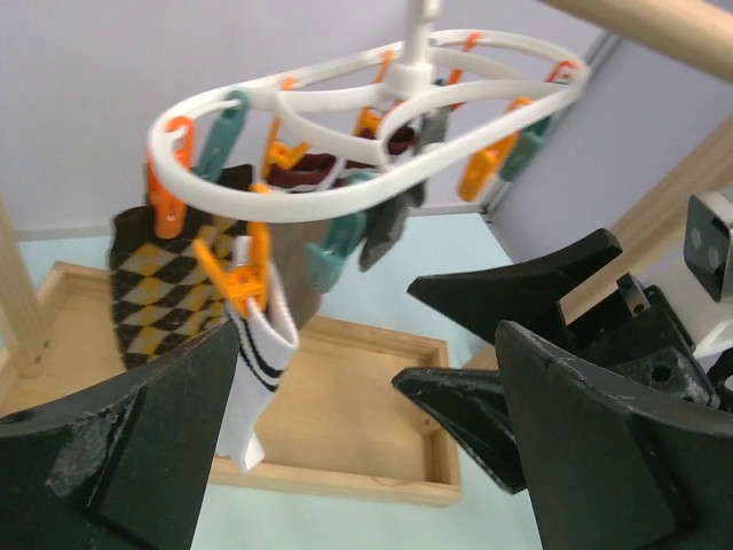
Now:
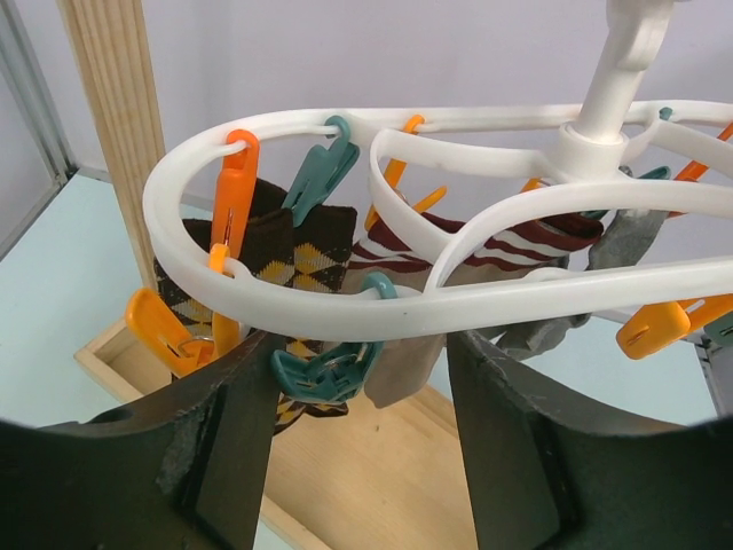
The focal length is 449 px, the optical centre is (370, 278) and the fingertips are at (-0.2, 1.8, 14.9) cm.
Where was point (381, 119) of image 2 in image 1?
[265, 86]
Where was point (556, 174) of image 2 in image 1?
[400, 95]
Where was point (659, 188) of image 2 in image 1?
[456, 89]
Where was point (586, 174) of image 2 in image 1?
[419, 90]
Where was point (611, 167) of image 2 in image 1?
[429, 82]
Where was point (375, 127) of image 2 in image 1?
[266, 93]
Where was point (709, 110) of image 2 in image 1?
[454, 35]
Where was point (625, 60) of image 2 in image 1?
[423, 16]
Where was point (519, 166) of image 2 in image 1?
[372, 97]
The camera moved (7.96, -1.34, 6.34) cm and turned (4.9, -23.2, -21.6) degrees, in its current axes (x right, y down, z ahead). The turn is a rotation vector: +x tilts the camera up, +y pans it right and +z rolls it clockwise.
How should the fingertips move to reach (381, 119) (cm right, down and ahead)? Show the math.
Match in image 1: (265, 86)
Lens distortion: small
Corrected for the turn = (265, 86) rotated by (-4.9, 23.2, 21.6) degrees = (516, 136)
Shift in x = 516 - 381 = 135 px
Pixels from centre = 516 - 370 = 146 px
Depth = (focal length * move right - pixels from centre * move ahead) / shift = (449 * 7.96 - 146 * 6.34) / 135 = (3574.04 - 925.64) / 135 = 2648.4 / 135 = 19.6 cm
Right of the camera = (x - centre x) * depth / focal length = (381 - 370) * 19.6 / 449 = 0.5 cm
Down from the camera = (y - centre y) * depth / focal length = (119 - 278) * 19.6 / 449 = -6.9 cm
From the fingertips = (right, down, depth) - fingertips = (0.5, -6.9, 19.6) - (-0.2, 1.8, 14.9) = (0.7, -8.7, 4.7) cm
Is that point where the fingertips would close? no
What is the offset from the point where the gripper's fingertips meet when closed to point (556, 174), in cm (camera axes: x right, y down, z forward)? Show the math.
Match in image 1: (400, 95)
Lens distortion: small
Corrected for the turn = (400, 95) rotated by (-4.9, 23.2, 21.6) degrees = (661, 178)
Shift in x = 661 - 556 = 105 px
Pixels from centre = 661 - 370 = 291 px
Depth = (focal length * move right - pixels from centre * move ahead) / shift = (449 * 7.96 - 291 * 6.34) / 105 = (3574.04 - 1844.94) / 105 = 1729.1 / 105 = 16.5 cm
Right of the camera = (x - centre x) * depth / focal length = (556 - 370) * 16.5 / 449 = 6.8 cm
Down from the camera = (y - centre y) * depth / focal length = (174 - 278) * 16.5 / 449 = -3.8 cm
From the fingertips = (right, down, depth) - fingertips = (6.8, -3.8, 16.5) - (-0.2, 1.8, 14.9) = (7.0, -5.6, 1.6) cm
Is that point where the fingertips would close? no
